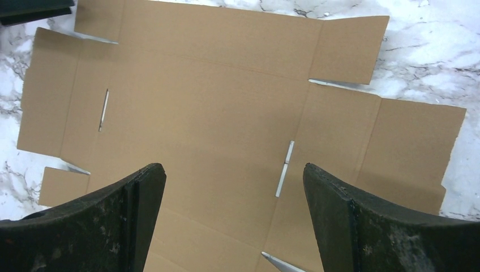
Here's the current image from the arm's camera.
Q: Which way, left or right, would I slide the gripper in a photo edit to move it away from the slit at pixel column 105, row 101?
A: right
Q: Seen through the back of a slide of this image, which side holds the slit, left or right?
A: right
